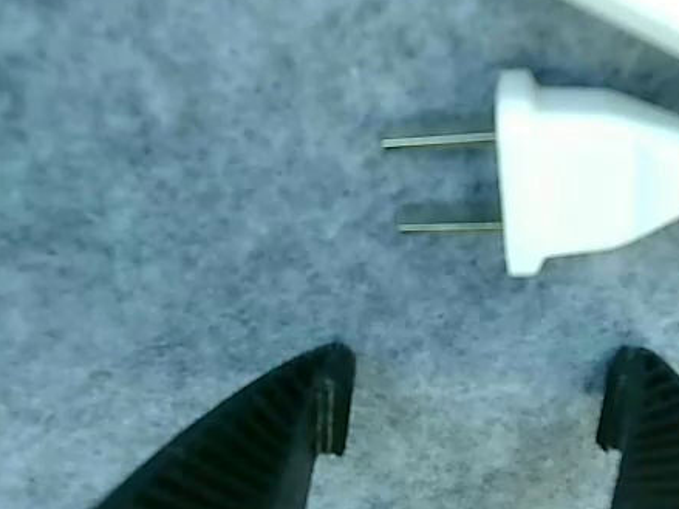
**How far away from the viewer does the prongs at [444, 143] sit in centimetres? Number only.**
9.5

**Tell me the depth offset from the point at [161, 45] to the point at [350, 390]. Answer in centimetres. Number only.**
2.5

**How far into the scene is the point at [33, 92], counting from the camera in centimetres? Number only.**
9.8

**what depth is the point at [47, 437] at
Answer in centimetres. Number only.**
13.8

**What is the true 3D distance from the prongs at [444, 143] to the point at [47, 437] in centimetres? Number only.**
9.5

